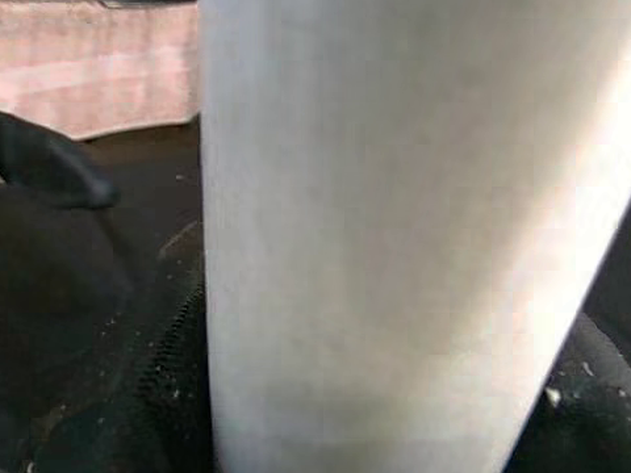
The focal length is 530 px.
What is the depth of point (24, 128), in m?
0.20
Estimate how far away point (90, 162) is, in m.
0.20
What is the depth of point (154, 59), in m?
0.77
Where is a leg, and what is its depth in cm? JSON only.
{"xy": [385, 193], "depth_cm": 4.7}
